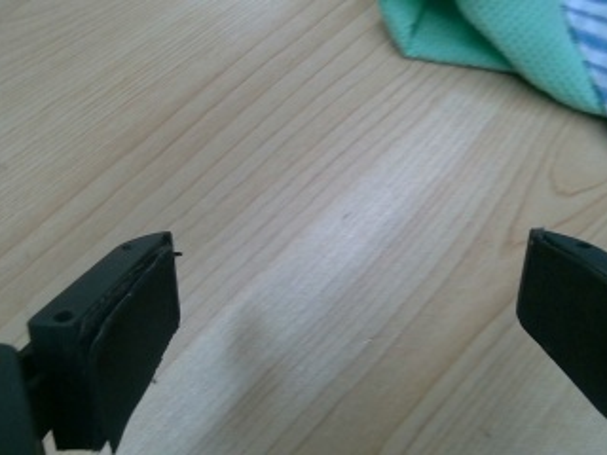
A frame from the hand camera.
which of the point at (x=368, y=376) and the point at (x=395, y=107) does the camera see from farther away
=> Farther: the point at (x=395, y=107)
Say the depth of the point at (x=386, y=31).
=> Close to 17.8 cm.
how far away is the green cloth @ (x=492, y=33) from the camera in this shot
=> Somewhere near 15.4 cm.
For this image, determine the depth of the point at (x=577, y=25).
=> I'd say 15.3 cm.
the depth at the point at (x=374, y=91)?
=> Around 16.8 cm.
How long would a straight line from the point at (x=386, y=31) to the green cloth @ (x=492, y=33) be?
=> I get 4.4 cm.
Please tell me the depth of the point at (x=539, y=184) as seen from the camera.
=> Around 15.0 cm.
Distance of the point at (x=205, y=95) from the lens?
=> Somewhere near 17.2 cm.
